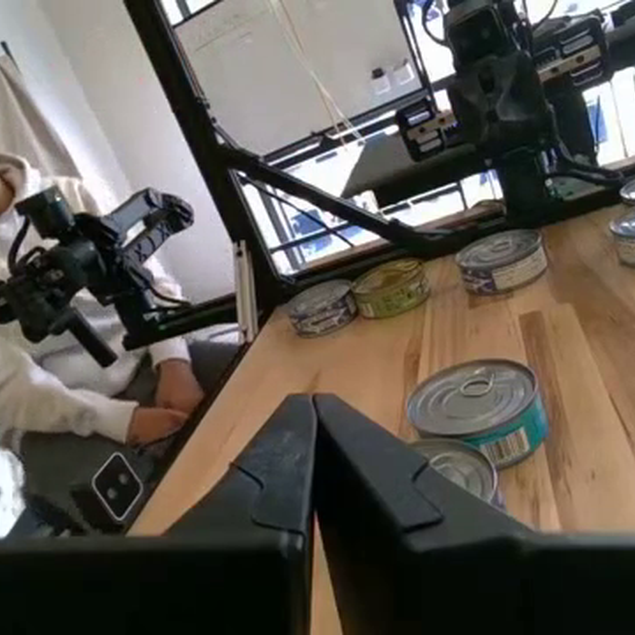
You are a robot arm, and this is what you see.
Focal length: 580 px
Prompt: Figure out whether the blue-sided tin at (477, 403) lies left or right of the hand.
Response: right

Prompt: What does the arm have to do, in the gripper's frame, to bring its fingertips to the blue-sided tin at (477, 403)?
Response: 4.9 in to the right, then 4.8 in down, then 8.9 in forward

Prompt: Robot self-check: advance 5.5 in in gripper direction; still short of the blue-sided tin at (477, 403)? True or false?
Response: true

